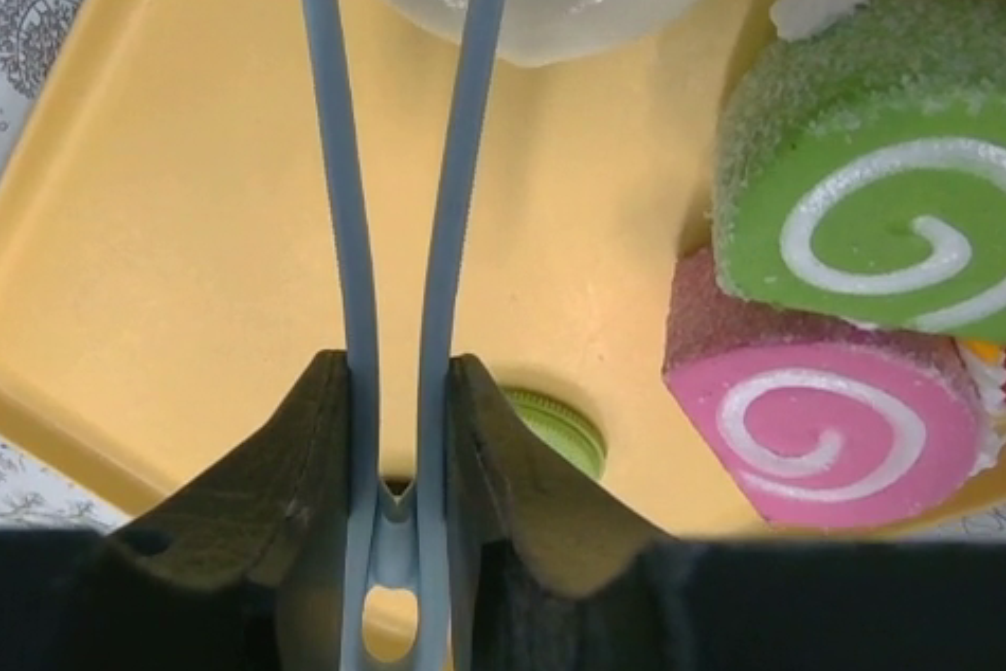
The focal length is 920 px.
For the pink swirl roll at (829, 407) to get to the yellow tray at (136, 322), it must be dragged across the image to the left.
The depth of the pink swirl roll at (829, 407) relative to the yellow tray at (136, 322), from the camera's perspective: closer.
Seen from the camera, the offset of the yellow tray at (136, 322) from the green roll at (928, 176) is 15.5 centimeters to the left, 3.2 centimeters down and 13.8 centimeters forward.
the on-screen vertical direction for getting the pink swirl roll at (829, 407) to the green roll at (928, 176) is up
